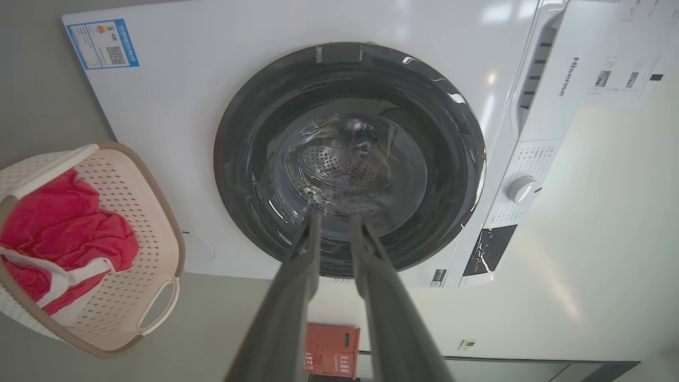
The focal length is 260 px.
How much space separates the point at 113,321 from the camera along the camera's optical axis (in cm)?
41.9

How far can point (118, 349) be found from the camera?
38.4 centimetres

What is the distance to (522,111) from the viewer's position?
41.4cm

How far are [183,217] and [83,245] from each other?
8.28 inches

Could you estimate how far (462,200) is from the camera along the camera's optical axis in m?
0.48

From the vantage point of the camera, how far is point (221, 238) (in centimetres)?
62.2

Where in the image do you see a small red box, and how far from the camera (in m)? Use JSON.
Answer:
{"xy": [331, 350], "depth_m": 1.691}

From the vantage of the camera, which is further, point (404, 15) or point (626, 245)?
point (626, 245)

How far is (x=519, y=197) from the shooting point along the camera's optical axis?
0.49 m

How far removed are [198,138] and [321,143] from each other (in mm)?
230

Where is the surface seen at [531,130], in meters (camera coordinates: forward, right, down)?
(0.433, 0.331, -0.092)

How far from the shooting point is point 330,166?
53.2 centimetres

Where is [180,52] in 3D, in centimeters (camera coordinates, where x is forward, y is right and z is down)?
(40.2, -24.9, -20.8)

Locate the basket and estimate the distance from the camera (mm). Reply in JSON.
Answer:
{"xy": [132, 211], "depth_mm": 469}

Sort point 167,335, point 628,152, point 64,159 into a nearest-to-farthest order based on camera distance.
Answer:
point 64,159, point 628,152, point 167,335

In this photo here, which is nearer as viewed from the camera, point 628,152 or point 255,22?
point 255,22

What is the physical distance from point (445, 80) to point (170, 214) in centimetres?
52.8

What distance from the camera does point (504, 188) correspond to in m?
0.50

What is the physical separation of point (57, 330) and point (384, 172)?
53.1 cm
